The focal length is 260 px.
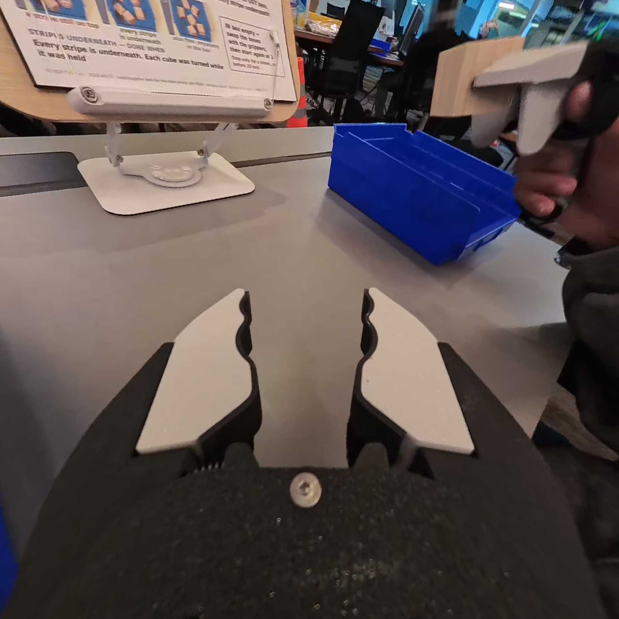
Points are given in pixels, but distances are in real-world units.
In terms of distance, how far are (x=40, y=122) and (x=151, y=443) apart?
90.48 inches

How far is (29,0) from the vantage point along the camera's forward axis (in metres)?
0.209

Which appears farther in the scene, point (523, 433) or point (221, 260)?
point (221, 260)

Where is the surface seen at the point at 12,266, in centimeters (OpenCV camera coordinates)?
(-29.6, -4.3, 25.9)

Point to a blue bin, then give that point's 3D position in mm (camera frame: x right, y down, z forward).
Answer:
[418, 191], at (155, -168, 369)

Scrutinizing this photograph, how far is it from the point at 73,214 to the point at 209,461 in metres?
0.406

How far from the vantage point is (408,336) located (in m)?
0.093

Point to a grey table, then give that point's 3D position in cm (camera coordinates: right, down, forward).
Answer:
(274, 241), at (-4.9, -9.6, 36.8)

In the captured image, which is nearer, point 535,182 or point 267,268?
point 535,182

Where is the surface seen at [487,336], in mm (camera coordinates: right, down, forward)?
(222, 34, 324)

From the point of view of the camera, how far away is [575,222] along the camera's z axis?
24.3 centimetres

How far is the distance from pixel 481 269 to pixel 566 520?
45.5cm

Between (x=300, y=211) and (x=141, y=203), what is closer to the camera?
(x=141, y=203)

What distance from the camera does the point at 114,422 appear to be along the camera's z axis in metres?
0.065

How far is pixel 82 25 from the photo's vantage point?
0.752 ft

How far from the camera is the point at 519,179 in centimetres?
24.2

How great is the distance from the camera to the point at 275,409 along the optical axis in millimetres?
219

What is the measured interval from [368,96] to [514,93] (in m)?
5.230

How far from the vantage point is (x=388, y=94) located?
3.463 metres
